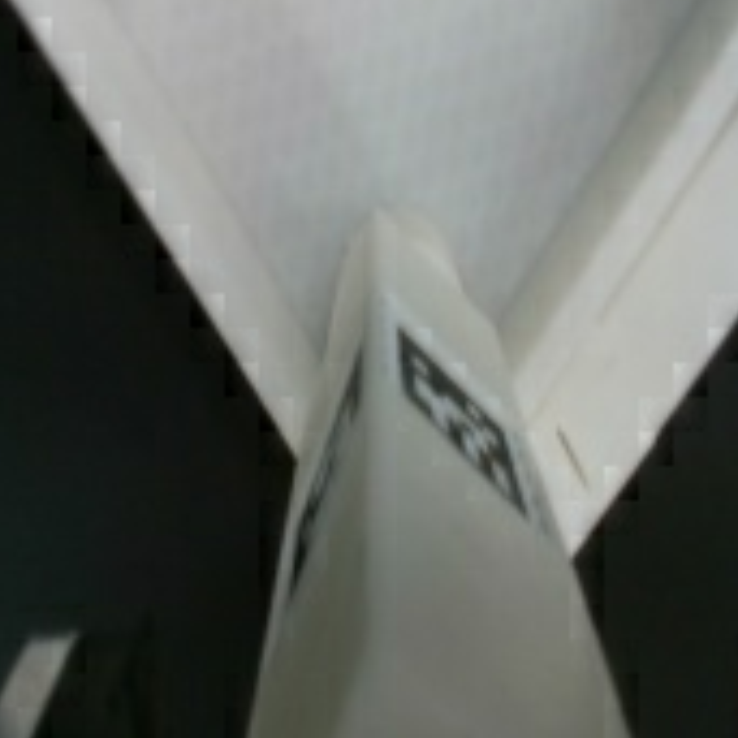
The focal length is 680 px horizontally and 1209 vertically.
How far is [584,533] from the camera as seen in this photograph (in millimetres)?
157

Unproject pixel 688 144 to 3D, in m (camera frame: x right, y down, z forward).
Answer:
(0.069, -0.027, 0.143)

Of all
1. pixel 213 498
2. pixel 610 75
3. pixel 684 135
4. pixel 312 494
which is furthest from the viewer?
pixel 213 498

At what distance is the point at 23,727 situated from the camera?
0.073 m

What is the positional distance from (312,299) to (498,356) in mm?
60

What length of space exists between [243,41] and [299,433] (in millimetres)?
57

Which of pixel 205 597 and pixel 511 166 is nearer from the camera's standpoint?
pixel 511 166

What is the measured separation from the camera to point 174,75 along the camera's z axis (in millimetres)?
170

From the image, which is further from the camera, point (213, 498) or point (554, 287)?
point (213, 498)

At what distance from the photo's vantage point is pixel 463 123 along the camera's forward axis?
0.171m

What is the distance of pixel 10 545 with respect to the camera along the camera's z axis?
0.193 meters

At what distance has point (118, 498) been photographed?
7.49 inches

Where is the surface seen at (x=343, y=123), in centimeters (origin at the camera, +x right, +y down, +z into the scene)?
(-0.7, -3.5, 17.1)

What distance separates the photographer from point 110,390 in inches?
7.28

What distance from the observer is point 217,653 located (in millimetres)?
198

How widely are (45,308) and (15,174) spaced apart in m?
0.020

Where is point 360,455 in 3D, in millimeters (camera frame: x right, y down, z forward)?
(-1, 5, 77)

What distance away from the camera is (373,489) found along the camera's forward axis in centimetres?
6.7

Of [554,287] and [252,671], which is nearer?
[554,287]

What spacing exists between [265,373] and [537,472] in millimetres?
70

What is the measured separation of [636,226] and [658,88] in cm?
2.8

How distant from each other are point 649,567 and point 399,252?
0.335 feet

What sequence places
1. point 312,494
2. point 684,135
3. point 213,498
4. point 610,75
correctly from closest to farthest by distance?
1. point 312,494
2. point 684,135
3. point 610,75
4. point 213,498
